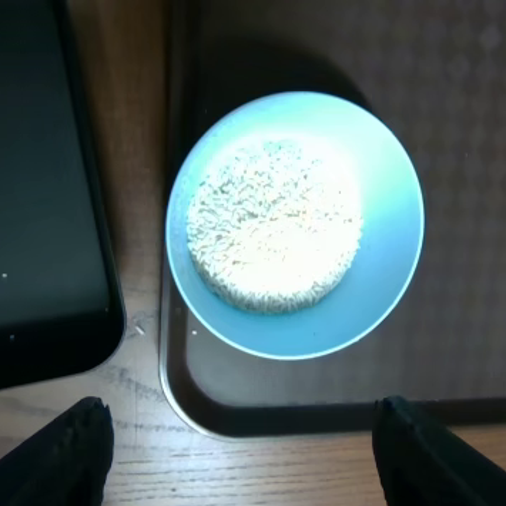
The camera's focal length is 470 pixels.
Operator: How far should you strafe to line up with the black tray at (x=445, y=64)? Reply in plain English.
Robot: Seen from the wrist camera, the black tray at (x=445, y=64) is offset from the fingertips by 116 mm to the right.
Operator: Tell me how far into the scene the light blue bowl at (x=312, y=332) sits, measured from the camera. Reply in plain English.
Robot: The z-distance from the camera to the light blue bowl is 235 mm.
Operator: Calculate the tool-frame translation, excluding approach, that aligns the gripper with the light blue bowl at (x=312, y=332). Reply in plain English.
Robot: To line the gripper up with the light blue bowl at (x=312, y=332) in its own frame, it should move 38 mm to the right and 66 mm down.
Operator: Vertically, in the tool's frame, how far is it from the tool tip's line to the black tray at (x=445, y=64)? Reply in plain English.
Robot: Seen from the wrist camera, the black tray at (x=445, y=64) sits off the gripper axis vertically, at 56 mm up.
